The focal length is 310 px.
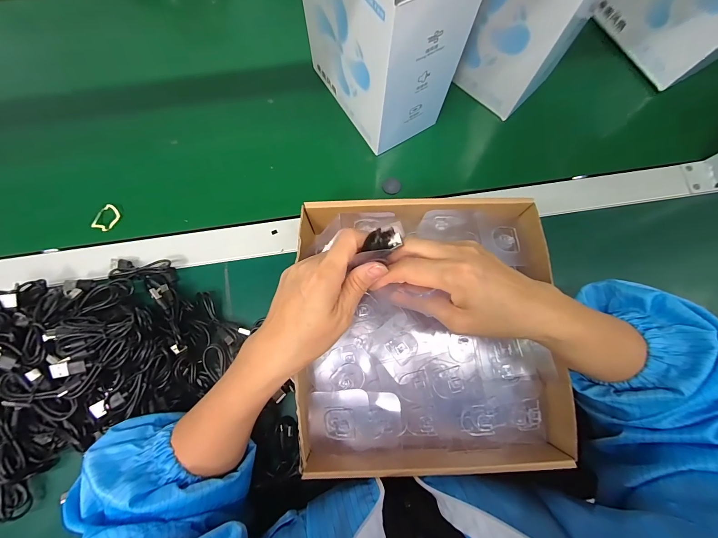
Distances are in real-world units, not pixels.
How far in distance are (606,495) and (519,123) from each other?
48.8 cm

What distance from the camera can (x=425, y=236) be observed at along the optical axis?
1.173 feet

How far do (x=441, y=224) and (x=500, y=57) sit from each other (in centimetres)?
20.2

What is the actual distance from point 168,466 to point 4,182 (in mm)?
697

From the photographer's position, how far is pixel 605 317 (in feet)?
0.871

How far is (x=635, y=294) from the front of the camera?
27.8cm

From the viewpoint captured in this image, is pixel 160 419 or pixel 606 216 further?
pixel 606 216

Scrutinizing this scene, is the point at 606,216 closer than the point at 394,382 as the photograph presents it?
No

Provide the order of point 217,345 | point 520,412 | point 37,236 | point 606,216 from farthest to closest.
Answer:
point 37,236 → point 606,216 → point 217,345 → point 520,412

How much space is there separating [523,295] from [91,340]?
37.4 centimetres

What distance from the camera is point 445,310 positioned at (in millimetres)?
243

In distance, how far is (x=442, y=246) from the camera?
244 millimetres

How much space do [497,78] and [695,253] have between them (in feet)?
1.397

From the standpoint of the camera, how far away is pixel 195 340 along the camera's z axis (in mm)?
336

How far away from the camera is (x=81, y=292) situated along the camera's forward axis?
32.6cm

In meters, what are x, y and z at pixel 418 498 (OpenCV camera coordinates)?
(0.046, 0.180, 0.246)

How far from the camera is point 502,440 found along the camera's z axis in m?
0.291

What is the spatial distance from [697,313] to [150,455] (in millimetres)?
456

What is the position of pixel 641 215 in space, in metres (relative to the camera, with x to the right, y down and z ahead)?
(0.446, -0.084, 0.495)

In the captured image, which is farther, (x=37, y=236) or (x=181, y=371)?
(x=37, y=236)

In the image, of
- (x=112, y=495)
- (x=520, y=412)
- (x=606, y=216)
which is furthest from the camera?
(x=606, y=216)

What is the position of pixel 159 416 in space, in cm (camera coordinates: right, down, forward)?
(-18.3, 13.7, 29.0)

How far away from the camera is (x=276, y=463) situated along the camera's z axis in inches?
12.76
